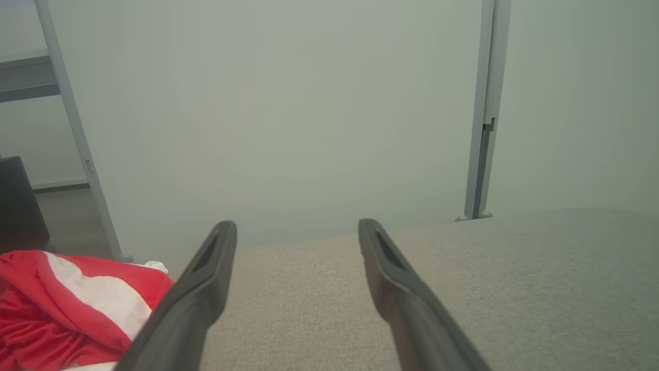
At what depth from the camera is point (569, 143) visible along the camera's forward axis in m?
0.880

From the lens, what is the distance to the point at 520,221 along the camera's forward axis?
0.548 m

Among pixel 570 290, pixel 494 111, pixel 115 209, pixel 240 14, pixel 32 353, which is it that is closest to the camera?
pixel 32 353

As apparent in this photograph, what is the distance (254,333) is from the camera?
11.86 inches

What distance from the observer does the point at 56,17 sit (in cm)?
59.9

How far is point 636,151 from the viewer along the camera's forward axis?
91.7 cm

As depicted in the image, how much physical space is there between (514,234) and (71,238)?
207.1 centimetres

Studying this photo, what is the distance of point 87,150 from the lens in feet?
2.231

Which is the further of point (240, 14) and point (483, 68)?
point (483, 68)

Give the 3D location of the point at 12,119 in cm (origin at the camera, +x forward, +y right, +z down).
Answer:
(227.2, -261.0, -56.3)

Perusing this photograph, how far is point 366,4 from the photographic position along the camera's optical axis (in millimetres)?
701

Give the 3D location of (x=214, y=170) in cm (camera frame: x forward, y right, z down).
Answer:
(74.4, -28.3, -3.8)

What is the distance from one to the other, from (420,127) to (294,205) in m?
0.372

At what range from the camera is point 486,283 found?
0.364m

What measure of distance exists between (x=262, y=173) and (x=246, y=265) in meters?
0.359

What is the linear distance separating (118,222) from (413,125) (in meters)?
0.790

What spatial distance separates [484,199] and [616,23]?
0.526 meters

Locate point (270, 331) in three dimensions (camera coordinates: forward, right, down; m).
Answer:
(0.304, -0.060, 0.150)

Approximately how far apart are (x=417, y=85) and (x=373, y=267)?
75.6 centimetres

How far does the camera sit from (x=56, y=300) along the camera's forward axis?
0.253 m

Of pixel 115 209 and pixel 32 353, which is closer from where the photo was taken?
pixel 32 353

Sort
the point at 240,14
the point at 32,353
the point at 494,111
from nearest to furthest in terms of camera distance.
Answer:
1. the point at 32,353
2. the point at 240,14
3. the point at 494,111
